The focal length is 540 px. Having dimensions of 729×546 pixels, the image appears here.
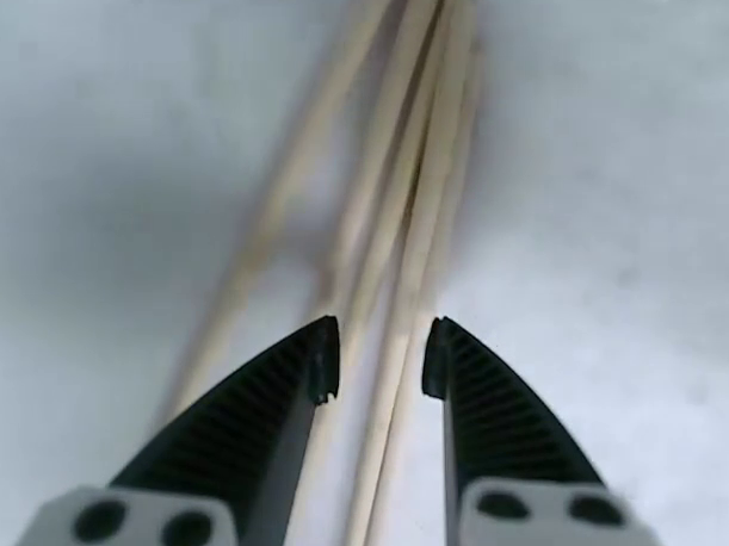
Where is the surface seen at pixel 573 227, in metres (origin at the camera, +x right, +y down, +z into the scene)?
(0.054, -0.012, 0.142)

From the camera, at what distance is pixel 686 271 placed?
14.8 cm

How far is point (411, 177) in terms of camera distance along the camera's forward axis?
0.14 m

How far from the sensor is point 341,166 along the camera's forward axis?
0.443 feet

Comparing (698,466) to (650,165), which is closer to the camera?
(650,165)

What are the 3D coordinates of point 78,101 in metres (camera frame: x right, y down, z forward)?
(-0.068, -0.041, 0.127)

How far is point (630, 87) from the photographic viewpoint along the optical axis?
0.13m

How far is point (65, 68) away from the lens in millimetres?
124

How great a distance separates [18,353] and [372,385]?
9.7 centimetres

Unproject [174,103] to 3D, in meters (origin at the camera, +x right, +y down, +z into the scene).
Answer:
(-0.045, -0.041, 0.128)

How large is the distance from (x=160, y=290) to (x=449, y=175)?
0.265 feet

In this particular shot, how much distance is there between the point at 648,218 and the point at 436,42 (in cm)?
7.1

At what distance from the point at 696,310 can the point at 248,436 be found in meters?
0.13

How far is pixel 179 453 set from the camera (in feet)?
0.29

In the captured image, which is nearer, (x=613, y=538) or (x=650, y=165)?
(x=613, y=538)

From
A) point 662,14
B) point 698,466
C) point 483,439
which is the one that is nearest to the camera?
point 483,439

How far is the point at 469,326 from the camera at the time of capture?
0.15m

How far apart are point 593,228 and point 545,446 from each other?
0.07 m

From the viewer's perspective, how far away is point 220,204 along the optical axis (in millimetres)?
137

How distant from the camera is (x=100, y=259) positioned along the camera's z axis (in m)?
0.14

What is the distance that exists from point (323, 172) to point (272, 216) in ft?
0.06

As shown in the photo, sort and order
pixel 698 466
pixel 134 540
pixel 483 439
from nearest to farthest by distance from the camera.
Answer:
pixel 134 540 → pixel 483 439 → pixel 698 466
